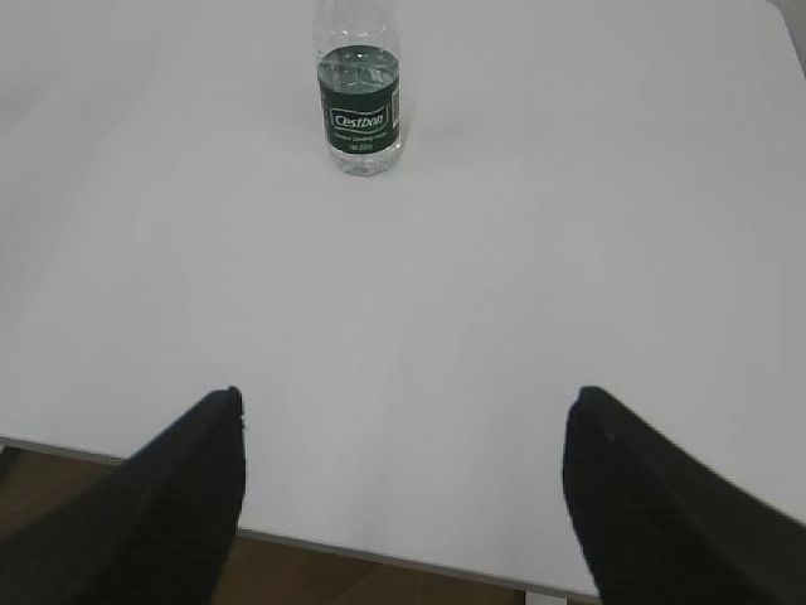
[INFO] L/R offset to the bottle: Left 22 millimetres
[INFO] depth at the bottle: 425 millimetres
